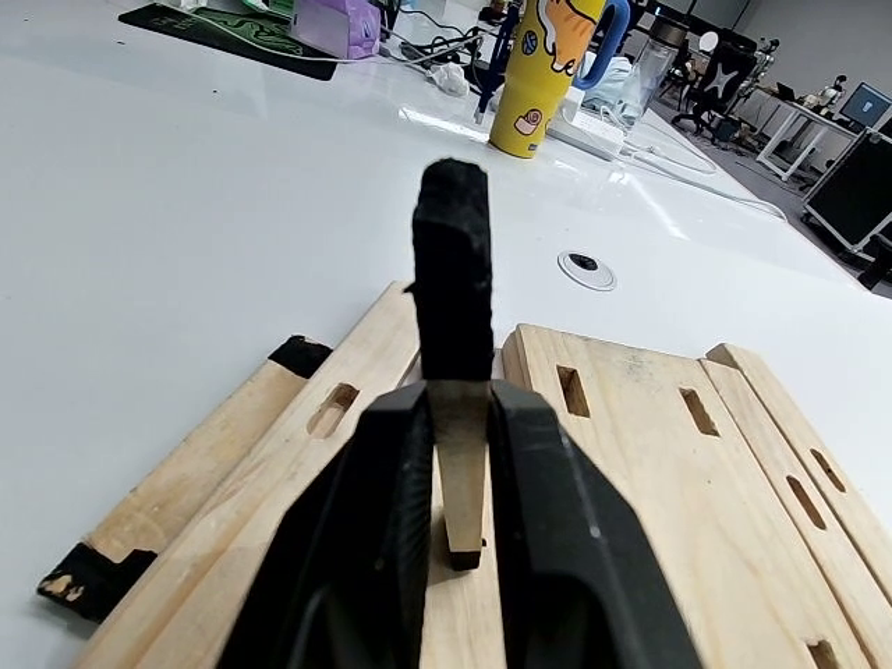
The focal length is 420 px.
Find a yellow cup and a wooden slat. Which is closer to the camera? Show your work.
Yellow cup: pixel (552, 38), depth ≈ 46.8 cm
Wooden slat: pixel (757, 605), depth ≈ 17.4 cm
Comparison: 17.4 < 46.8
Closer: wooden slat
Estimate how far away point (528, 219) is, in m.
0.427
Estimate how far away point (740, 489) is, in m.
0.218
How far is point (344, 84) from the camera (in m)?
0.545
